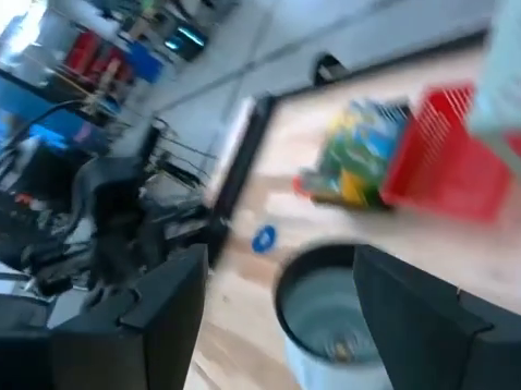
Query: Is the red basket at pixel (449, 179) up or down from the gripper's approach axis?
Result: down
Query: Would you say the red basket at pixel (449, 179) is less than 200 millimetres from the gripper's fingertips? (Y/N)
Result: N
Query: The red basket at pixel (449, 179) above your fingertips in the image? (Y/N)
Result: Y
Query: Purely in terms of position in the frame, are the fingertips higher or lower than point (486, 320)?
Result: higher
